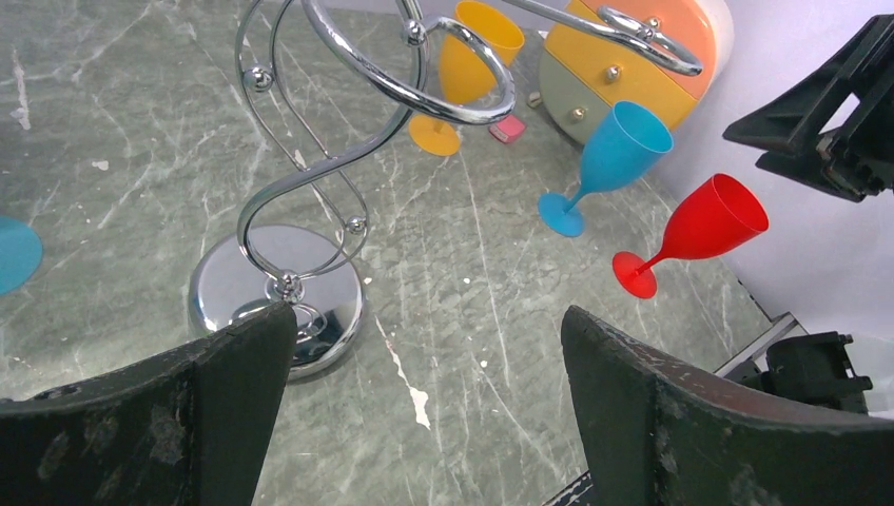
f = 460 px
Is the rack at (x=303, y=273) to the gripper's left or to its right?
Left
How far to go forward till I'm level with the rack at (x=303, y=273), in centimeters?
15.7 centimeters
